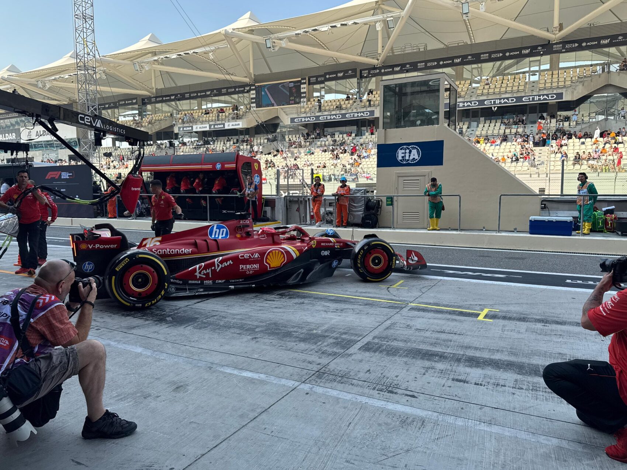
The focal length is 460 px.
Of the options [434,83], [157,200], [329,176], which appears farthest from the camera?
[329,176]

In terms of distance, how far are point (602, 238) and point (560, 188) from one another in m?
4.31

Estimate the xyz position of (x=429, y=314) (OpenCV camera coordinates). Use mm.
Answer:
(1493, 1021, 5957)

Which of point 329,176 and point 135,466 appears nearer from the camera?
point 135,466

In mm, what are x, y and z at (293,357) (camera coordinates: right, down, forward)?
(-198, 1186, 4469)

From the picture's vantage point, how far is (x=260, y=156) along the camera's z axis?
139ft

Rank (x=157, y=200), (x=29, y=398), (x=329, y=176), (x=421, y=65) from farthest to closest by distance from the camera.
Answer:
(x=421, y=65)
(x=329, y=176)
(x=157, y=200)
(x=29, y=398)

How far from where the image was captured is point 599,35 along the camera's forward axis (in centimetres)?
3400

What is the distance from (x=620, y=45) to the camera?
31.6 meters

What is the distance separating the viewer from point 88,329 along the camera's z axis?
2.95 m

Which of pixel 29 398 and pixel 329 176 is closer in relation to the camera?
pixel 29 398

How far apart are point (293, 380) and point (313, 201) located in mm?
11797

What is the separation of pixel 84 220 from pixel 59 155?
4305 cm

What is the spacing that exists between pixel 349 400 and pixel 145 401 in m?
1.58

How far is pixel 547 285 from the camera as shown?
7672mm

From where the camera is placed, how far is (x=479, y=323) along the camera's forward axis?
5574mm

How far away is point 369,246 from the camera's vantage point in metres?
7.79

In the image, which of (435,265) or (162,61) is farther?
(162,61)

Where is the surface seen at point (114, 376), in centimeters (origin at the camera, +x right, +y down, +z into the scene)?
(-173, 123, 402)

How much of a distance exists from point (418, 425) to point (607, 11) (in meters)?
43.9

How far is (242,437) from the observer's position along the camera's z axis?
3.08m

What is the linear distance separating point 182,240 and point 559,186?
13395mm

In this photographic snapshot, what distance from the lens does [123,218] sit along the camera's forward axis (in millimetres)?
19047
